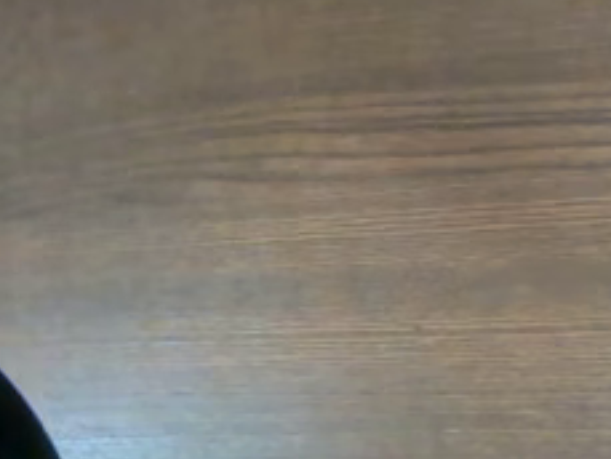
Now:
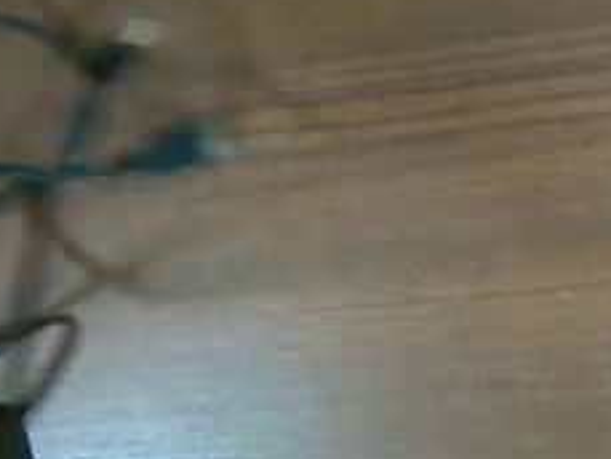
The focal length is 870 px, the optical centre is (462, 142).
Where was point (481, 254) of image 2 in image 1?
[493, 290]
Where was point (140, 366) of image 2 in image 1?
[131, 382]
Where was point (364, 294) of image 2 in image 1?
[371, 323]
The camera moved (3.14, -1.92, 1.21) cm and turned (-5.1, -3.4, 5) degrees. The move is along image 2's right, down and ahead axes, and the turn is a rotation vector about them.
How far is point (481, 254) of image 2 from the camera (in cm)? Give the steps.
In image 1: (493, 290)
Lens distortion: small
Without the rotation = (493, 290) rotated by (5.1, 3.4, -5) degrees = (554, 206)
Disparity in x = 554 - 481 = 73 px
Pixels from centre = 554 - 462 = 92 px
Depth = (focal length * move right - pixels from centre * move ahead) / disparity = (870 * 3.14 - 92 * 1.21) / 73 = (2731.8 - 111.32) / 73 = 2620.48 / 73 = 35.9 cm
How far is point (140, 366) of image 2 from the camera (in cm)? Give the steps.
In image 1: (131, 382)
Lens distortion: small
Without the rotation = (131, 382) rotated by (5.1, 3.4, -5) degrees = (213, 321)
Disparity in x = 213 - 140 = 73 px
Pixels from centre = 213 - 462 = -249 px
Depth = (focal length * move right - pixels from centre * move ahead) / disparity = (870 * 3.14 - (-249) * 1.21) / 73 = (2731.8 - (-301.29)) / 73 = 3033.09 / 73 = 41.5 cm
